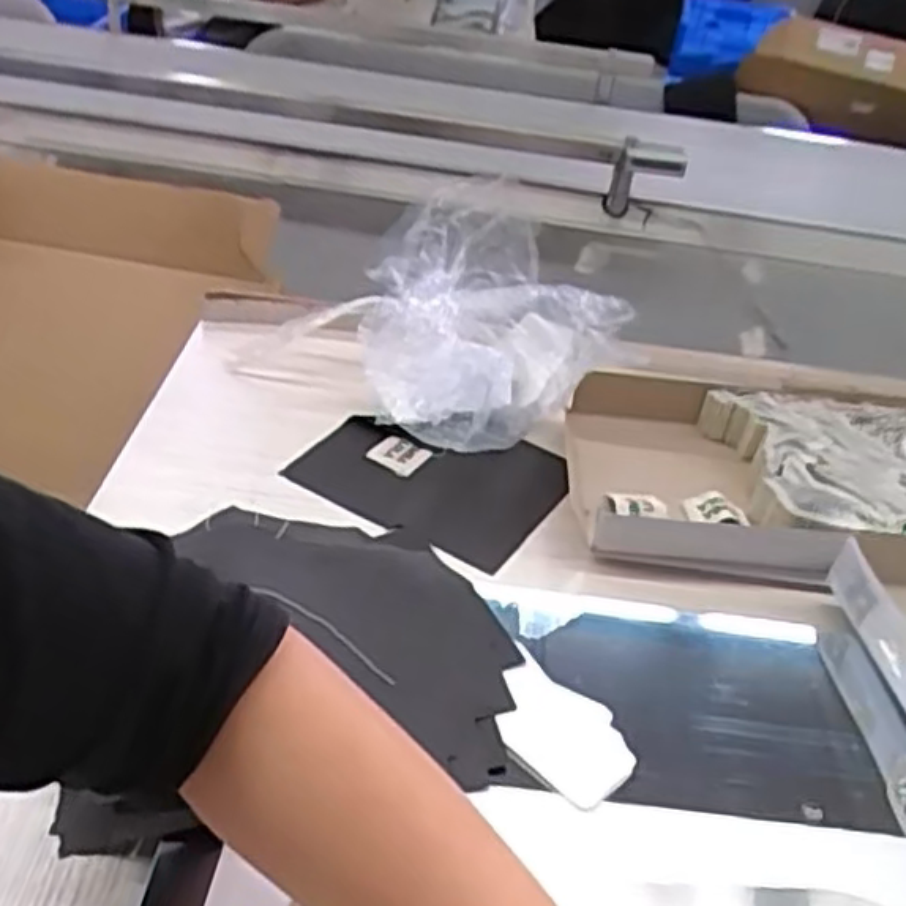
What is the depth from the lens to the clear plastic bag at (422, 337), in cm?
73.0
